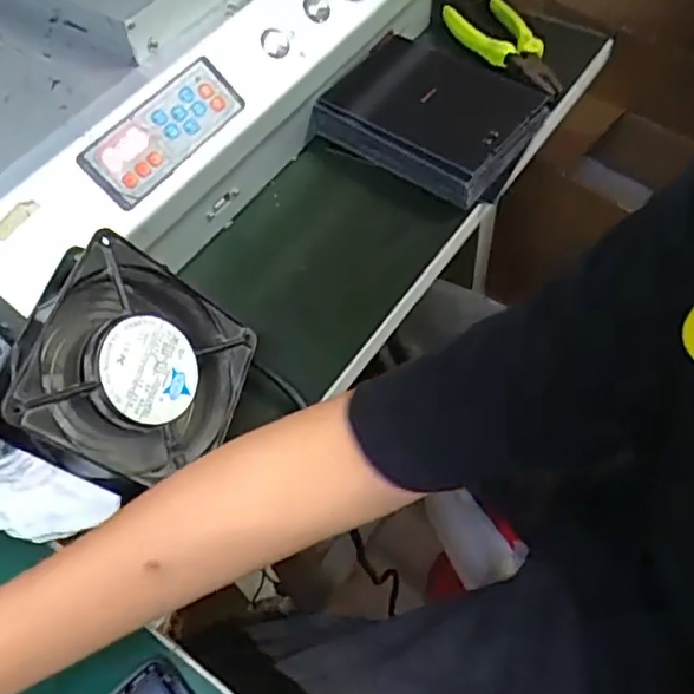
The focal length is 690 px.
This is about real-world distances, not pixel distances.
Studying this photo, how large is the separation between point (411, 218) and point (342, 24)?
147mm

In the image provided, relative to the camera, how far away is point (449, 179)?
495 millimetres

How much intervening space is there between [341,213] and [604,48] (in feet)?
0.90

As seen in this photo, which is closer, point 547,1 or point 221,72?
point 221,72

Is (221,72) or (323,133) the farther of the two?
(323,133)

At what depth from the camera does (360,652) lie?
1.644 ft

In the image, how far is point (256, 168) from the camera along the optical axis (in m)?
0.52

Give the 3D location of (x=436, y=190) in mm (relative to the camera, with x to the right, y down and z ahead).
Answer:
(66, -115, 509)

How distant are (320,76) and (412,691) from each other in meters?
0.44

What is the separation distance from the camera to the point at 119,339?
369 millimetres

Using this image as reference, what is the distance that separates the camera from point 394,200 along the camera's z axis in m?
0.53

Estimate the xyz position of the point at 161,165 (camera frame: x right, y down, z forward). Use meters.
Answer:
(-0.117, -0.114, 0.436)

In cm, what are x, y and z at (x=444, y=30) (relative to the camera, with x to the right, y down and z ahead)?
(8.4, -27.4, 59.7)

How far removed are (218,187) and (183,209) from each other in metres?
0.05

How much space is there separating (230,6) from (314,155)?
12.7 centimetres

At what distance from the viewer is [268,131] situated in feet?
1.61

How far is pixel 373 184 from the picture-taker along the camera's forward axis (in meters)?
0.53

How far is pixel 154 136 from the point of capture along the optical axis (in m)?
0.43

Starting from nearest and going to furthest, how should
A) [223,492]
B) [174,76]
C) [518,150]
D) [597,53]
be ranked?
[223,492] < [174,76] < [518,150] < [597,53]

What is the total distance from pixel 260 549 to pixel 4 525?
0.579ft

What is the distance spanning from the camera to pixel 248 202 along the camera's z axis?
1.750ft

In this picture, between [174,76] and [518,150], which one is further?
[518,150]

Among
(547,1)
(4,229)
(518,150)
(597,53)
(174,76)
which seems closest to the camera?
(4,229)
